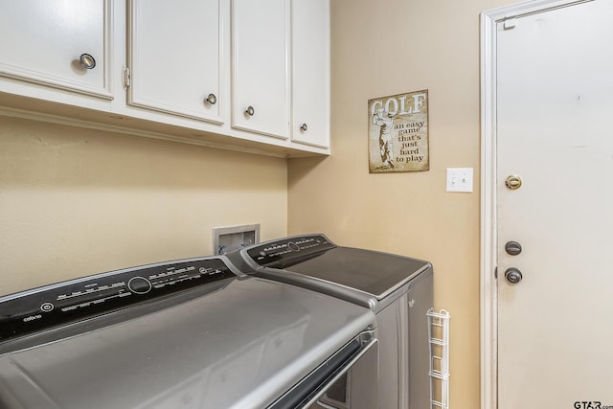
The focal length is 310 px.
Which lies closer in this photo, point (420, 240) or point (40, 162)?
point (40, 162)

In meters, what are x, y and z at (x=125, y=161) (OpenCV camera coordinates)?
(-0.71, -0.17, 1.21)

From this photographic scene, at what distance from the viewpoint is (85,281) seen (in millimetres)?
869

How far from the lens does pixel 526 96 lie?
1301mm

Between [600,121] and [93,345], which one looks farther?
[600,121]

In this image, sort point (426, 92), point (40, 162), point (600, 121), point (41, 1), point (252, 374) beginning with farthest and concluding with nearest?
1. point (426, 92)
2. point (600, 121)
3. point (40, 162)
4. point (41, 1)
5. point (252, 374)

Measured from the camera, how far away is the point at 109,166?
116 centimetres

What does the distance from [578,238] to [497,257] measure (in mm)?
290

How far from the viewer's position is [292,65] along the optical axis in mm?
1479

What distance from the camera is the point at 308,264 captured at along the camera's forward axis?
1.31 m

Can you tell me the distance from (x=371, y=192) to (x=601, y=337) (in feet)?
3.61

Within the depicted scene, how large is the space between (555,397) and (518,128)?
1.13 meters

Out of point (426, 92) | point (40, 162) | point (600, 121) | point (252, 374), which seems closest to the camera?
point (252, 374)

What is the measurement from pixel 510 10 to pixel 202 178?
5.09ft

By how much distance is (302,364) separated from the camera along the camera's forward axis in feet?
2.06

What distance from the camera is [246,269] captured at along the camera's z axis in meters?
1.26

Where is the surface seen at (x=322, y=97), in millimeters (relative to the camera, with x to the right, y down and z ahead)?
(89, -604, 1728)

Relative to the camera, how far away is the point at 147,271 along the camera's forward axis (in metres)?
1.00

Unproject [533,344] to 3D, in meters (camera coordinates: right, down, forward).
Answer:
(0.97, 0.59, 1.30)

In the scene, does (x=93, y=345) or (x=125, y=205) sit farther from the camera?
(x=125, y=205)

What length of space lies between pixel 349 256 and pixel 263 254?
414 mm

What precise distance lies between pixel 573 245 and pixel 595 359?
448 mm

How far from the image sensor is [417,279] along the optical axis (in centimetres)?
128
